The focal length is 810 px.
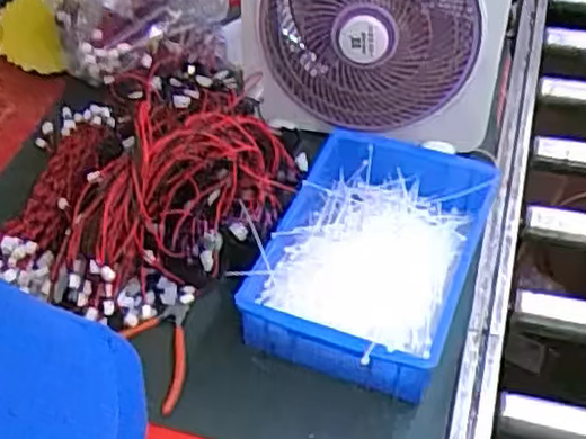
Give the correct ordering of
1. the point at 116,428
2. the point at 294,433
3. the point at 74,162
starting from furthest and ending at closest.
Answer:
the point at 74,162, the point at 294,433, the point at 116,428

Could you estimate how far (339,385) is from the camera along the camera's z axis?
2.752ft

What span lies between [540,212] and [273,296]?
1.394 ft

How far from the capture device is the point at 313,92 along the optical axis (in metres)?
1.052

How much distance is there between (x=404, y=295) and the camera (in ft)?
2.665

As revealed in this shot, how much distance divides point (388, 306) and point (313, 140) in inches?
13.90

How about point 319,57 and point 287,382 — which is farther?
point 319,57

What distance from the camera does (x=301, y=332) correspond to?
777 mm

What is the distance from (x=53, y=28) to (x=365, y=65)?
49.2cm

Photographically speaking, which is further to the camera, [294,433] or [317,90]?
[317,90]

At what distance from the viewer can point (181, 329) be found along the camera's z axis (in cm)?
89.7

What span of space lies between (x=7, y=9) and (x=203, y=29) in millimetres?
323

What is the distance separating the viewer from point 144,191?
0.853 metres

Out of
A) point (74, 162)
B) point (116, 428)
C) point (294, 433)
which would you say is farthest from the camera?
point (74, 162)

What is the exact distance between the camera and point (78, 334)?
1.152 ft

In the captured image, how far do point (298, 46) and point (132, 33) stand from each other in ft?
0.739

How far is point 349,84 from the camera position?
102.1 centimetres

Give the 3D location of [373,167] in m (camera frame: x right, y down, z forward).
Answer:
(0.094, -0.061, 0.956)

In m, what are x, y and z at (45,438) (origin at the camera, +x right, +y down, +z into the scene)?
(-0.096, 0.085, 0.313)

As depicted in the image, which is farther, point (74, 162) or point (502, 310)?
point (74, 162)

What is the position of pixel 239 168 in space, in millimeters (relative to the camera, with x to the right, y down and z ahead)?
(-58, -56, 881)

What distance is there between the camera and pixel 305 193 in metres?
0.923

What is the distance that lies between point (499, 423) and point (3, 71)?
33.74 inches
